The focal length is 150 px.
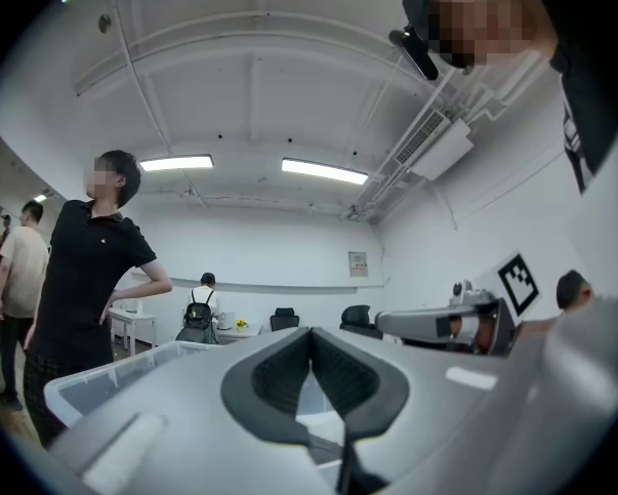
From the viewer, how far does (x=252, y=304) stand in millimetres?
2556

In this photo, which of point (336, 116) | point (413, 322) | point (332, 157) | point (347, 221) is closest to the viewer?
point (413, 322)

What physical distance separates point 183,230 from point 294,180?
245.3 cm

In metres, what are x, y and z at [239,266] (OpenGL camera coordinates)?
(-1.284, -0.358, -2.684)

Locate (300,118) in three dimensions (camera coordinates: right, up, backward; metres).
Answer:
(-0.098, 1.716, -1.710)

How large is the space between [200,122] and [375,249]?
155.27 inches

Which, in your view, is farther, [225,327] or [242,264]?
[242,264]

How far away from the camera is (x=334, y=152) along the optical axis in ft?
7.257

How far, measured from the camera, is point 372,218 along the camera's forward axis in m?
3.476

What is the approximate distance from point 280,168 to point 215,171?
115.6 cm

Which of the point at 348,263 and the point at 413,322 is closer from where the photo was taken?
the point at 413,322

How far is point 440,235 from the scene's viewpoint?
6.506ft

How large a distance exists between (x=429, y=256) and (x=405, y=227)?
31.36 inches

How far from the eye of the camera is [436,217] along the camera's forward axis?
206.1cm

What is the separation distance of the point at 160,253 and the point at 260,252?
2145 mm

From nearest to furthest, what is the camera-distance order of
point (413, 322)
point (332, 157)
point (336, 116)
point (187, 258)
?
point (413, 322), point (336, 116), point (332, 157), point (187, 258)

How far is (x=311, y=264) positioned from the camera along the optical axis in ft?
9.662

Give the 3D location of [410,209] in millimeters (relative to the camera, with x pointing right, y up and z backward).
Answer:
(1911, 720, -2595)

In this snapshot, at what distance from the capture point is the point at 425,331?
0.403 ft

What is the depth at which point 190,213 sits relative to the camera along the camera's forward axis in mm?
2760

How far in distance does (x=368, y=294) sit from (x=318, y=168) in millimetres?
2552

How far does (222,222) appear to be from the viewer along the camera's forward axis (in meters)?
2.857

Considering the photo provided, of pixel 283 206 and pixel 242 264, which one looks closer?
pixel 242 264
